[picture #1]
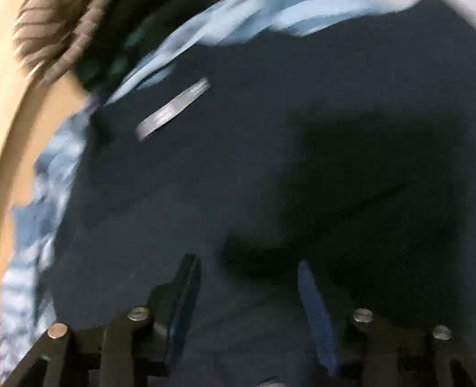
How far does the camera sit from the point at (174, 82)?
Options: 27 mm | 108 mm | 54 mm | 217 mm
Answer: 217 mm
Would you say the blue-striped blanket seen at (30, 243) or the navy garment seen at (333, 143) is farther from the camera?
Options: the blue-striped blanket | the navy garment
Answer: the blue-striped blanket
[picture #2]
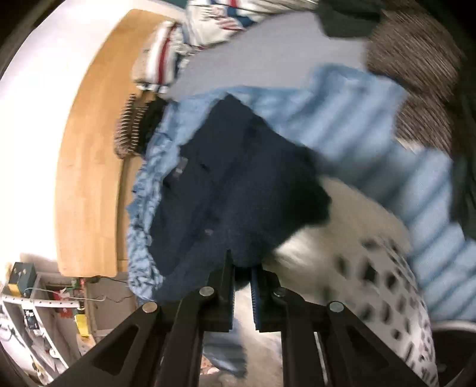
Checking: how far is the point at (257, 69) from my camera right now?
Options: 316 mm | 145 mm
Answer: 316 mm
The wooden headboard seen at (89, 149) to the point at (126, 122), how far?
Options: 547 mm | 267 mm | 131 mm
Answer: 267 mm
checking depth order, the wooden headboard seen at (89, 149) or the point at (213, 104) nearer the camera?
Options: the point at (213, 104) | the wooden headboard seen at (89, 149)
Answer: the point at (213, 104)
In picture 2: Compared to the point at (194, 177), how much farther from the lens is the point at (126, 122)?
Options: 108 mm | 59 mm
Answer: 108 mm
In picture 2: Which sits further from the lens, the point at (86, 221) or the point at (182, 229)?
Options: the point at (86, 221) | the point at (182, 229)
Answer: the point at (86, 221)
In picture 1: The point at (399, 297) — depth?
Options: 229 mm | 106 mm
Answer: 106 mm
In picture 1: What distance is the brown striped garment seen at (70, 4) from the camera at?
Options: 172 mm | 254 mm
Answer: 172 mm
